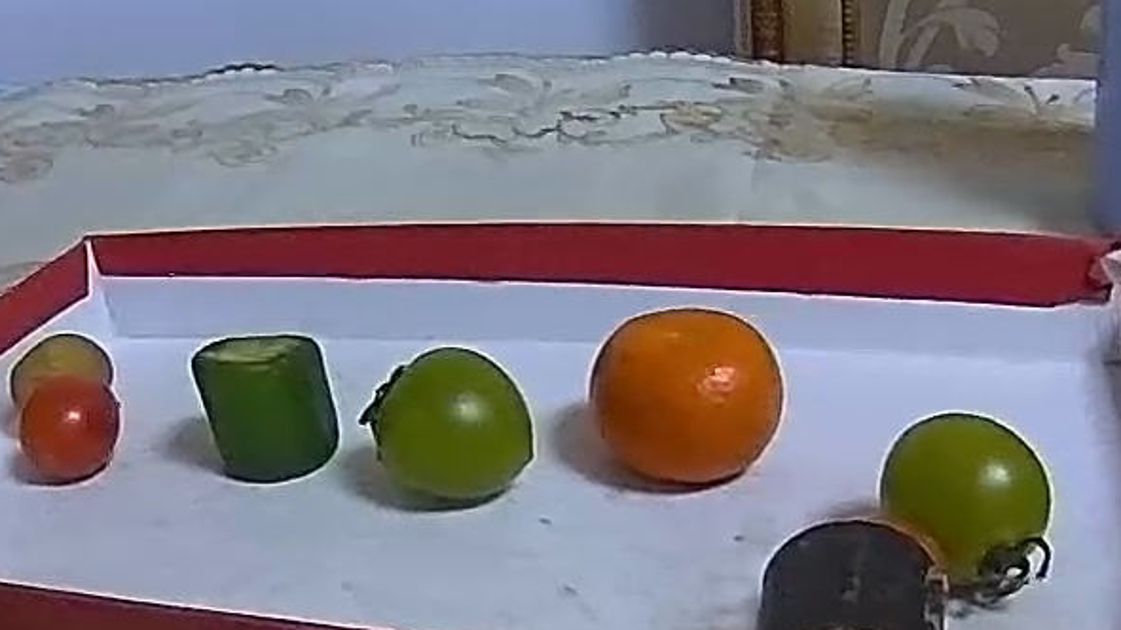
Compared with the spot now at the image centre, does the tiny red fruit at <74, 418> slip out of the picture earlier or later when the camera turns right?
earlier
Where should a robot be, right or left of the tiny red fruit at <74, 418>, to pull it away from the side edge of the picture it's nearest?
right
